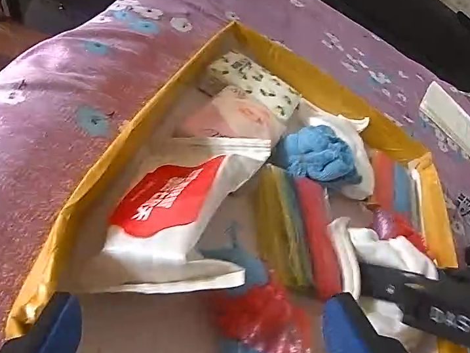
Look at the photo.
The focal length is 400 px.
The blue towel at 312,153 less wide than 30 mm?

nope

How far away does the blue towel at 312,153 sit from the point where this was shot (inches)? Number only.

10.3

